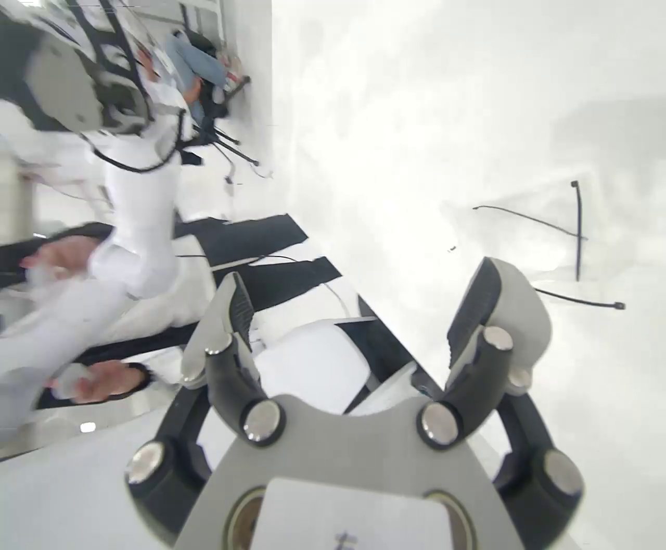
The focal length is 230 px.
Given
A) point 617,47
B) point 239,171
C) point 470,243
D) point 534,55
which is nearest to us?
point 617,47

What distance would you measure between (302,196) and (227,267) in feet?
1.640

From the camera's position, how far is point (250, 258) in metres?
0.902

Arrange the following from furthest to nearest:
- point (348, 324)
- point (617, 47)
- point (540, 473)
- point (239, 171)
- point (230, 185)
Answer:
point (230, 185)
point (239, 171)
point (348, 324)
point (617, 47)
point (540, 473)

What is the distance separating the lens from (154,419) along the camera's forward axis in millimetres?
332

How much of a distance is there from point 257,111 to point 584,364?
244.7cm

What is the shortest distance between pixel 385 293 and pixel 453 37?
32.2 cm

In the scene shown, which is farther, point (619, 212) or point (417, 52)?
point (417, 52)

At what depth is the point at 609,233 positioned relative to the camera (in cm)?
17.5

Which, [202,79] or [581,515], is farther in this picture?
[202,79]

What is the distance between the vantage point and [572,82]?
166 millimetres

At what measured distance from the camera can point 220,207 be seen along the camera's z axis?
11.890 feet

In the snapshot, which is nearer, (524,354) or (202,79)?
(524,354)

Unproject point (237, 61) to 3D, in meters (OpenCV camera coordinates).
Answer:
(-0.986, -1.665, 1.977)

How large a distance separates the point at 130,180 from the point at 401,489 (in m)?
0.513

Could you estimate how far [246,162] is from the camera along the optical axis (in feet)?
8.216

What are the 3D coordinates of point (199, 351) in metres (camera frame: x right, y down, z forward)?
(-0.053, 0.032, 0.079)

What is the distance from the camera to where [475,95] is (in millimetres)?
212

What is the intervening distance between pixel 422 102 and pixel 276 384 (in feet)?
1.517

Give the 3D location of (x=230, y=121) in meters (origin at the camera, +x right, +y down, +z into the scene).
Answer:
(-1.315, -1.458, 2.495)

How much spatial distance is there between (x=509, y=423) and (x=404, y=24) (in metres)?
0.337

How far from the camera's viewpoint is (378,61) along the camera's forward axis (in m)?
0.276

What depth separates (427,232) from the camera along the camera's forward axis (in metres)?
0.297
